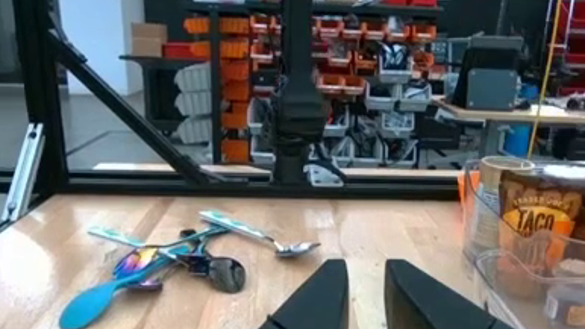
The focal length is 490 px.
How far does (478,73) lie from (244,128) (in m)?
1.175

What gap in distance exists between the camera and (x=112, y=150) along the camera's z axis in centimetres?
339.3

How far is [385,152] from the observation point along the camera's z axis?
7.718 ft

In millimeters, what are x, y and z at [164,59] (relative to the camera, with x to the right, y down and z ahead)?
(-813, -663, 3227)

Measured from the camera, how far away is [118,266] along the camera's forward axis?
495mm

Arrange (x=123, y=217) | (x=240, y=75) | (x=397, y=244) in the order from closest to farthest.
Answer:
1. (x=397, y=244)
2. (x=123, y=217)
3. (x=240, y=75)

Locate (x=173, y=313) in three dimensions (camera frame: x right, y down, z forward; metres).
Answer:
(-0.106, 0.133, 0.437)

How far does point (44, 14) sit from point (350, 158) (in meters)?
1.791

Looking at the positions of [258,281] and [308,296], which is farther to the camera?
[258,281]

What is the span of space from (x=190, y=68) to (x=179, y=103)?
0.207 m

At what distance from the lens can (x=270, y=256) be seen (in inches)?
21.68

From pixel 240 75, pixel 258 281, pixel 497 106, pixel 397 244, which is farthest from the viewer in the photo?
pixel 240 75

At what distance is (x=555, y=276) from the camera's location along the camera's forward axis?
411 millimetres

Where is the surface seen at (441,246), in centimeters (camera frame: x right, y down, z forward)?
(18.2, 10.0, 58.5)

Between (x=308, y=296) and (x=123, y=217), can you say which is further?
(x=123, y=217)

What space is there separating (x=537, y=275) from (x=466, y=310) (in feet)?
1.393

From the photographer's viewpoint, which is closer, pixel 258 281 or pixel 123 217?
pixel 258 281

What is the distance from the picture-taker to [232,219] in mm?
664

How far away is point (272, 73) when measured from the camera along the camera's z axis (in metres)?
2.400

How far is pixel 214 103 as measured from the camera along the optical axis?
262.3cm

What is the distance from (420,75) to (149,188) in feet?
5.821

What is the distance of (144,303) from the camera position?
0.450m

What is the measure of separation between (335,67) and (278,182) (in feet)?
5.376
